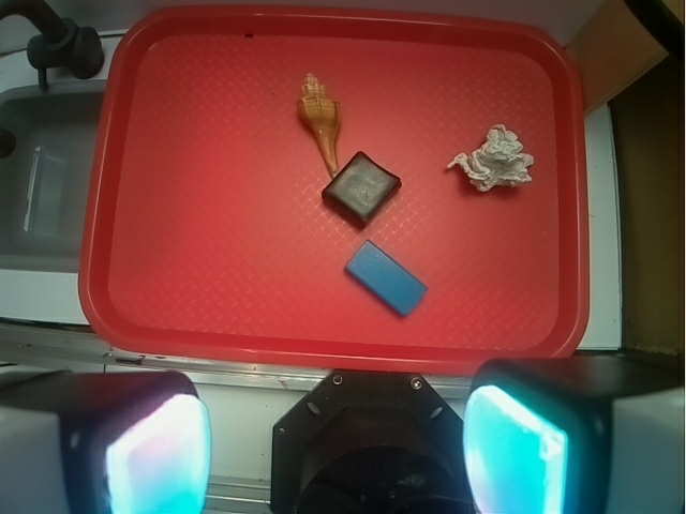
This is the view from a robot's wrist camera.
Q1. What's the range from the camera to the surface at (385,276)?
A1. 28.6 cm

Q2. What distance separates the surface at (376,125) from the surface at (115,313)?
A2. 27.7 cm

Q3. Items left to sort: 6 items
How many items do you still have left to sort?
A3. 6 items

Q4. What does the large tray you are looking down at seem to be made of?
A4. Red plastic

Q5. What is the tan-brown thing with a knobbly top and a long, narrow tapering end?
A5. A seashell

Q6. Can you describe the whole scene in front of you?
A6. I'm looking down at a red tray with four small things spread out on it: a brownish spiral shell, a dark square object, a blue rectangular block and a crinkly whitish piece. A grey sink with a dark tap is to the left of the tray. Parts of my gripper, with bright glowing pads, show along the bottom of the view.

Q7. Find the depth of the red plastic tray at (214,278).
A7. 29.7 cm

